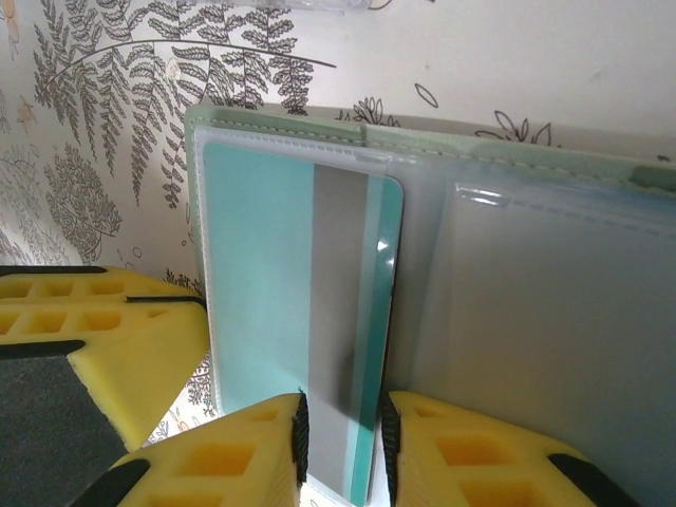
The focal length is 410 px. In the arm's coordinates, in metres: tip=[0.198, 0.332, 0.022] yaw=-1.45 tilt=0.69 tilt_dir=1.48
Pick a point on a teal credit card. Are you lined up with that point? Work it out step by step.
Teal credit card: at (297, 318)
Going straight down, the gripper lands at: (353, 404)
Error right in the image ≈ -0.016 m
Error up in the image ≈ 0.018 m
Image right, in the arm's axes = (cos(yaw), sin(yaw)) = (cos(-1.45), sin(-1.45)) = (0.121, -0.993)
Image up, in the arm's axes = (-sin(yaw), cos(yaw)) = (0.993, 0.121)
Move = error right × image right + error up × image up = -0.016 × (0.121, -0.993) + 0.018 × (0.993, 0.121) = (0.016, 0.018) m
Target = tip + move = (0.198, 0.332) + (0.016, 0.018) = (0.214, 0.350) m
Length of the move = √(0.016² + 0.018²) = 0.024 m
Lined up (within 0.02 m)? 0.024 ≥ 0.02, so no
